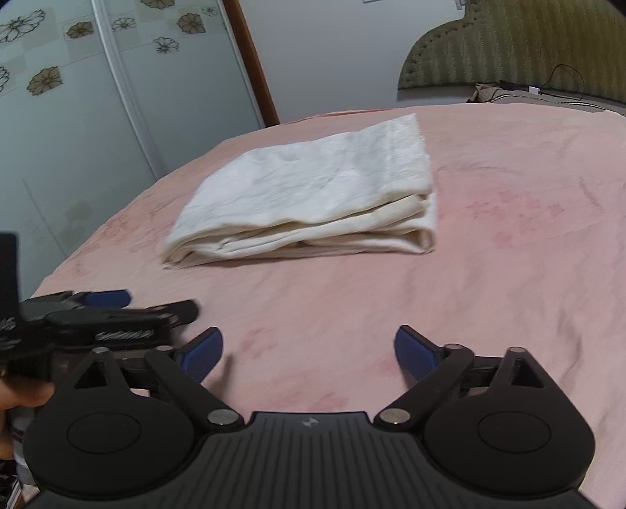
ok so the surface at <166, 322> and the surface at <220, 97>, which one is further away from the camera in this shot
Answer in JSON.
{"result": "surface at <220, 97>"}
ok so the surface at <380, 434> and the surface at <448, 64>, which one is further away from the camera in this shot
Answer in JSON.
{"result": "surface at <448, 64>"}
ok so the surface at <91, 204> and the surface at <263, 243>, which one is further away from the camera in this shot
Answer in JSON.
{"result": "surface at <91, 204>"}
In three-dimensional space, how far apart are the surface at <380, 434> and the surface at <263, 243>? Report lengths in inches. Answer in JSON.
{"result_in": 8.4}
